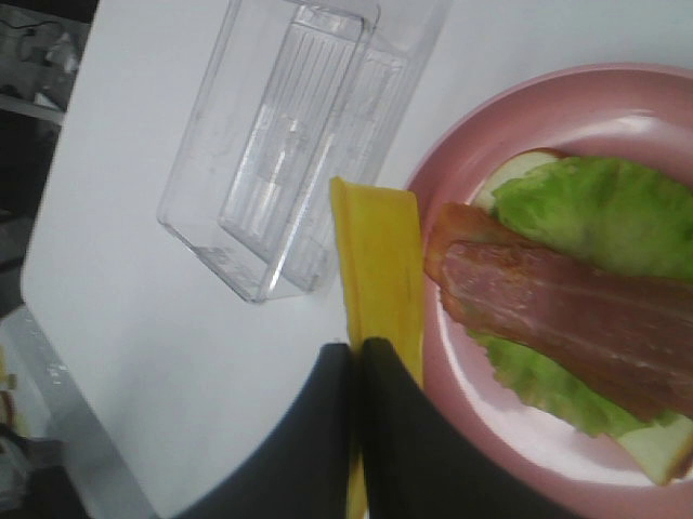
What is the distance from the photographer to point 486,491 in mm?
66

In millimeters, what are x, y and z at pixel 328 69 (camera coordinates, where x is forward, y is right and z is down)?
(378, -12, -119)

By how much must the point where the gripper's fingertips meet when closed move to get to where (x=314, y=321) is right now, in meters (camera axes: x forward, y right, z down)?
(0.246, -0.022, 0.024)

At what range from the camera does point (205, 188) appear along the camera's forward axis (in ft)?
1.393

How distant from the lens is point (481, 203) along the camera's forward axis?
10.52 inches

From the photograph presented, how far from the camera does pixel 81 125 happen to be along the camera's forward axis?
611 mm

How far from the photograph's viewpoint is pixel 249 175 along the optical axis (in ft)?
1.378

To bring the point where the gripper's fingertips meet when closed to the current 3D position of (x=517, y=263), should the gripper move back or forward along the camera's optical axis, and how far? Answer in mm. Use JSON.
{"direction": "forward", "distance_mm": 122}

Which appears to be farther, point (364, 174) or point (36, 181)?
point (36, 181)

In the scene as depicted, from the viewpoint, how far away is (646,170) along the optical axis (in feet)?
0.713

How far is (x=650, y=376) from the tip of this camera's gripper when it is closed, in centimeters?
14.3

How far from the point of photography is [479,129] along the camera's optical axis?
0.273 meters

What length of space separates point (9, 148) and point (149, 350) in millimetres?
2140

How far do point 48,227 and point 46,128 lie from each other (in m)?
2.033

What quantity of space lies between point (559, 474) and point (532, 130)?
16.1 centimetres

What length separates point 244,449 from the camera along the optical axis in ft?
1.305

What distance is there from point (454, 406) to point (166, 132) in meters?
0.366

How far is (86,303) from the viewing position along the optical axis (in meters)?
0.570

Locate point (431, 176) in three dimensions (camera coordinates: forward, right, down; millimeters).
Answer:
(287, 45, -34)

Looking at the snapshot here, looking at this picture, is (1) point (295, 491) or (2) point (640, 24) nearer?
(1) point (295, 491)

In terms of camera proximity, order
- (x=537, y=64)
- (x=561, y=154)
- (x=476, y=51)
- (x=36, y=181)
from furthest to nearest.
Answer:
(x=36, y=181), (x=476, y=51), (x=537, y=64), (x=561, y=154)

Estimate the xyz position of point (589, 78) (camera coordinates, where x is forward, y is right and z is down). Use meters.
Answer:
(0.237, 0.106, -0.070)

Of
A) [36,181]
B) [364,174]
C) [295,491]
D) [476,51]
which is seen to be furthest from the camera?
[36,181]

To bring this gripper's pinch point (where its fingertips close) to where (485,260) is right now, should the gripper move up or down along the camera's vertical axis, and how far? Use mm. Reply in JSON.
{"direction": "up", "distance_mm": 22}

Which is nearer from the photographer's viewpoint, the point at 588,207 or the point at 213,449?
the point at 588,207

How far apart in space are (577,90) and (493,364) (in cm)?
13.0

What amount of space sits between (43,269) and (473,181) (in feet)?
1.819
